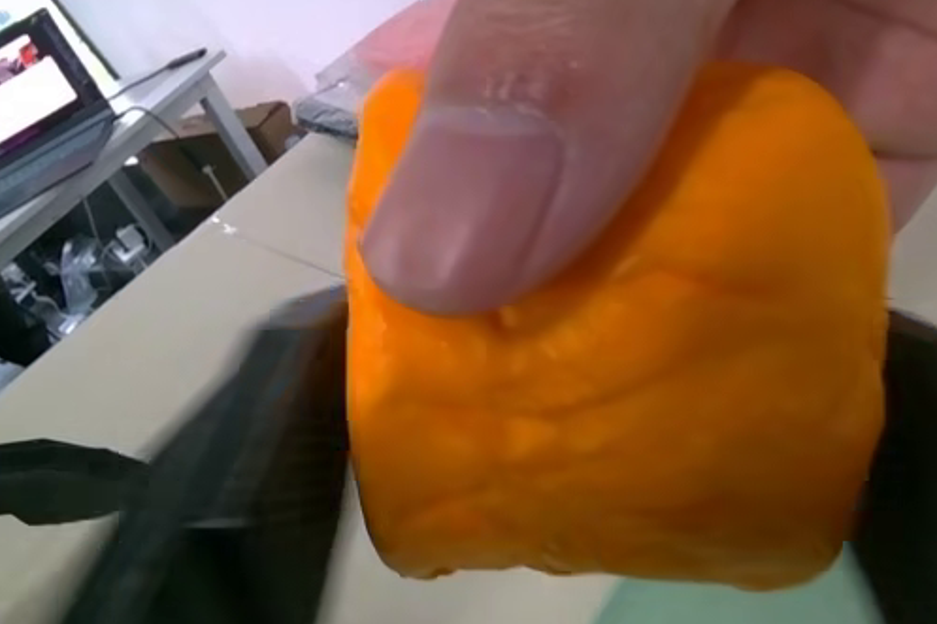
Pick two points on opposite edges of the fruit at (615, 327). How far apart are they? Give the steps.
True size ≈ 5.2 cm
Endpoints: (349, 327), (887, 327)
Size in pixels = 887 − 349 = 538 px
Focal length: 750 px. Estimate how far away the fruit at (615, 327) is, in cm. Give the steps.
Distance from the camera = focal length × true size / size in pixels = 750 × 5.2 / 538 = 7.2 cm
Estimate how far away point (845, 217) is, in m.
0.068
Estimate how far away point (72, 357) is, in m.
0.671
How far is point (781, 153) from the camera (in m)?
0.068
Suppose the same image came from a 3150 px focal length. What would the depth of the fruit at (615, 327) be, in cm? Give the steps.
Distance from the camera = focal length × true size / size in pixels = 3150 × 5.2 / 538 = 30.4 cm
